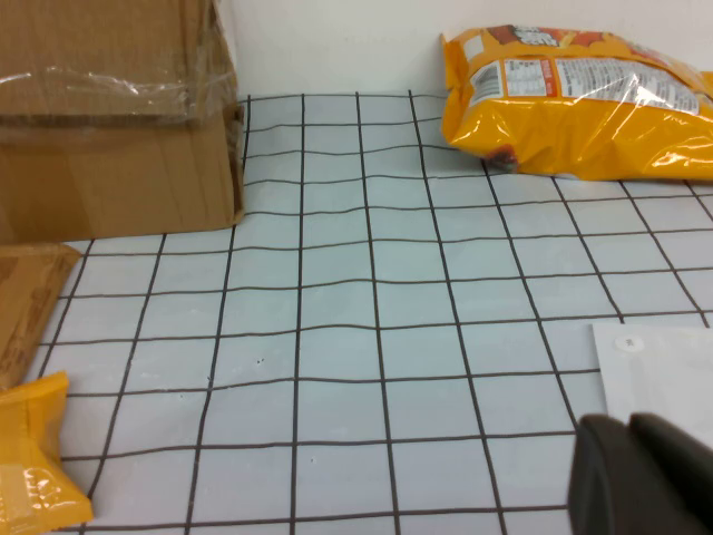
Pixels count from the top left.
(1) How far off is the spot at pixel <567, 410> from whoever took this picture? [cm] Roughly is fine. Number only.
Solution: 38
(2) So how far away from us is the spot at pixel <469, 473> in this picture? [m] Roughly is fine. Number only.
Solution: 0.35
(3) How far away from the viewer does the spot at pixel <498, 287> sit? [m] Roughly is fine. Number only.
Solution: 0.45
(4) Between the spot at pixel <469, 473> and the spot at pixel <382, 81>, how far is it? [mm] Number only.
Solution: 404
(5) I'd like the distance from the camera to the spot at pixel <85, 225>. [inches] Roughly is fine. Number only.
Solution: 18
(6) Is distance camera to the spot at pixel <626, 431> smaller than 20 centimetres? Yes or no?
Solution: Yes
